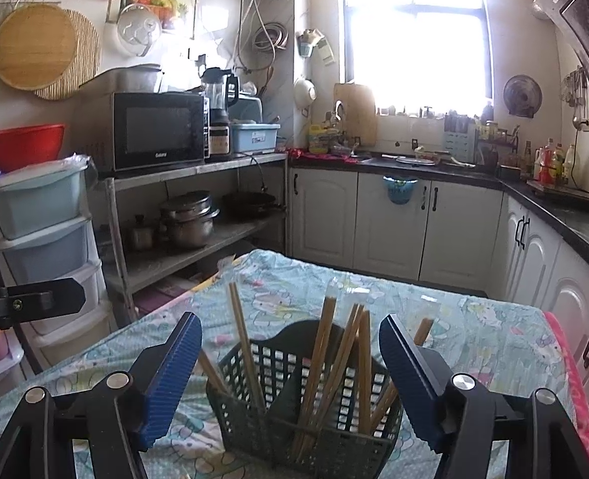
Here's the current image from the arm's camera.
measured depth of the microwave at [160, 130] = 95 cm
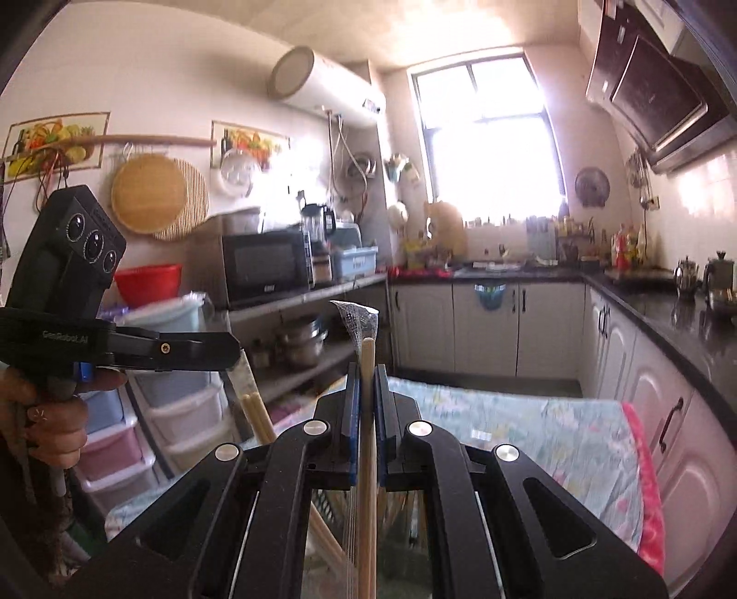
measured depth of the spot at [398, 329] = 193 cm
